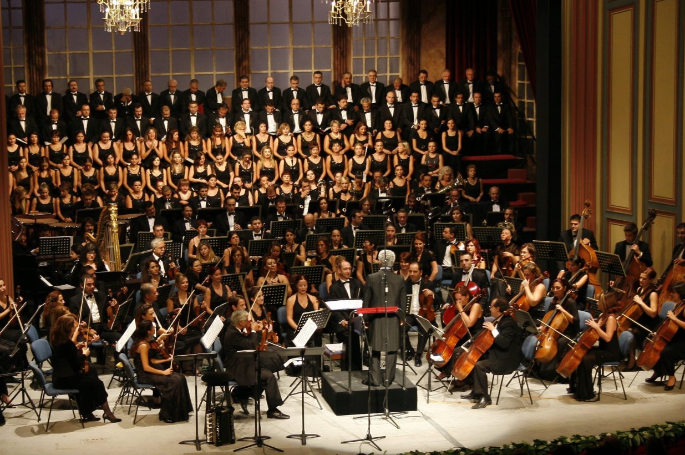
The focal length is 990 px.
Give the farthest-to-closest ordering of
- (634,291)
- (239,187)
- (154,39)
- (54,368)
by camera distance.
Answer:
(154,39) > (239,187) > (634,291) > (54,368)

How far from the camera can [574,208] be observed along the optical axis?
44.1 ft

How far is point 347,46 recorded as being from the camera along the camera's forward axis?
1833cm

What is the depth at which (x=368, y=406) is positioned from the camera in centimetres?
846

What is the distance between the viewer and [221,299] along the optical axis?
10505 mm

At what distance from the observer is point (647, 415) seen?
28.0 feet

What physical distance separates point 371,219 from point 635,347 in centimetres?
433

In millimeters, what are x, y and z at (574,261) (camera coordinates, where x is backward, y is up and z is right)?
(-10669, -366, 2482)

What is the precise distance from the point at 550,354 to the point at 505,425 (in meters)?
1.13

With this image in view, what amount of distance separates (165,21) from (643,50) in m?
9.15

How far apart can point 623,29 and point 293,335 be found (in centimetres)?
592

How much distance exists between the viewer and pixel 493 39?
17648 millimetres

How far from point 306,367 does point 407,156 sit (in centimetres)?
654

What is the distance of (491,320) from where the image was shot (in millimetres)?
9138

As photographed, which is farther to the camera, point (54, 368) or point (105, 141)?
point (105, 141)

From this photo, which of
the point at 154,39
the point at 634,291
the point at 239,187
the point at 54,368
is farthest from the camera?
the point at 154,39

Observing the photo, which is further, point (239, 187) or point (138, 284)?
point (239, 187)

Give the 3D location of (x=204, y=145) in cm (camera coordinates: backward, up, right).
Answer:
(-1543, 129, -215)

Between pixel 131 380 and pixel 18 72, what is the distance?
10.4 m

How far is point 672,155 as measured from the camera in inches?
463

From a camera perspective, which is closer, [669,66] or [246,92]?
[669,66]

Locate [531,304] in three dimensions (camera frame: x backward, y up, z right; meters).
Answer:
(-10.20, -0.79, 1.94)

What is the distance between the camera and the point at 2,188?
11691 mm
